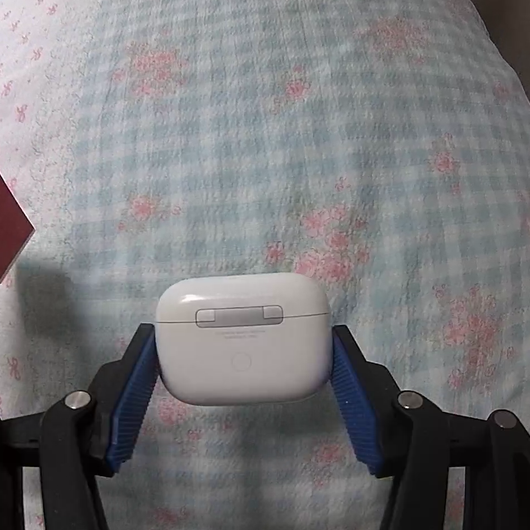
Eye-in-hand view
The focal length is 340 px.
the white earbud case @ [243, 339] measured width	5.6 centimetres.
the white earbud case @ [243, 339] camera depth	10.1 centimetres.
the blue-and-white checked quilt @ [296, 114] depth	18.3 centimetres.
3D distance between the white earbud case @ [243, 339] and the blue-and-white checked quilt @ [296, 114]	13.5 centimetres.
